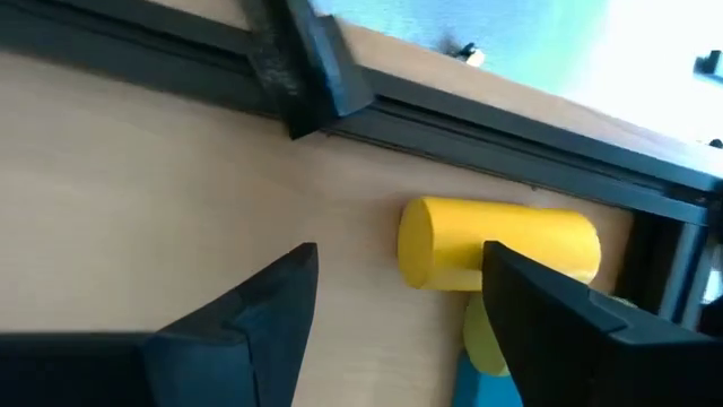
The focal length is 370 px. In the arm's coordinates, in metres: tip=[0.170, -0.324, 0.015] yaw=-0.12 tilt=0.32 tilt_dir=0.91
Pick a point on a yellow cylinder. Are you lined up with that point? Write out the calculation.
Yellow cylinder: pixel (486, 225)
Spot straight below the gripper: (377, 247)
Error right in the picture ≈ 0.027 m
Error up in the picture ≈ 0.011 m
Picture right, in the arm's axes = (cos(yaw), sin(yaw)) = (cos(-0.12), sin(-0.12)) = (0.993, -0.120)
Picture up, in the arm's axes = (-sin(yaw), cos(yaw)) = (0.120, 0.993)
Move = error right × picture right + error up × picture up = 0.027 × (0.993, -0.120) + 0.011 × (0.120, 0.993) = (0.028, 0.008) m
New position = tip + move = (0.170, -0.324) + (0.028, 0.008) = (0.198, -0.316) m
Distance to move = √(0.028² + 0.008²) = 0.029 m
Lined up (within 0.02 m)? 0.029 ≥ 0.02, so no
